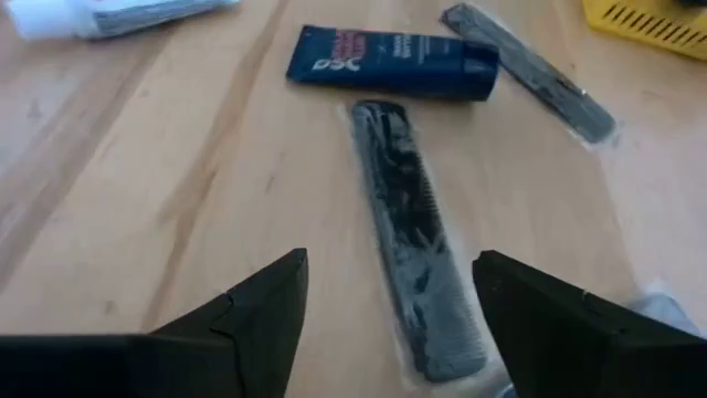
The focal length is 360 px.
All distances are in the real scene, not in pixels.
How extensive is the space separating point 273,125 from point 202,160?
35mm

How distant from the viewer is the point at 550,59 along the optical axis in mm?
238

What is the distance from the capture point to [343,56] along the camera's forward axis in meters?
0.178

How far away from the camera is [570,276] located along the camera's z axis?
6.08 inches

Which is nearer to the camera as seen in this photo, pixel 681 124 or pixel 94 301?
pixel 94 301

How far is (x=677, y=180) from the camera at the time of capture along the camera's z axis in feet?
0.654

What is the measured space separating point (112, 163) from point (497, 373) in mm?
166

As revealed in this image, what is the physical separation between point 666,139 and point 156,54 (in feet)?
0.956

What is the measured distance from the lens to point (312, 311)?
127 mm

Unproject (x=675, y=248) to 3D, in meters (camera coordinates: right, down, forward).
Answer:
(0.156, 0.022, 0.174)

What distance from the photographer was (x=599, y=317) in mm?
64

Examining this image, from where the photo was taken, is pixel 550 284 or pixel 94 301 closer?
pixel 550 284

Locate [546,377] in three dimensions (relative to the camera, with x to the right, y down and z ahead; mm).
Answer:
(39, 36, 73)

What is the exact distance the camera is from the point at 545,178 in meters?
0.181

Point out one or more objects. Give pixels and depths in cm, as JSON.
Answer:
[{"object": "dark blue tube", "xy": [386, 62], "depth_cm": 17.4}, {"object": "black wrapped comb-like strip", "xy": [408, 264], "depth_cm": 14.1}, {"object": "grey sachet", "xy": [530, 72], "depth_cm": 22.2}]

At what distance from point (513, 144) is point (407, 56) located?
0.237 feet

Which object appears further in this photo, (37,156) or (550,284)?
(37,156)

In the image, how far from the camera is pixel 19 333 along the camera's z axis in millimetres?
107
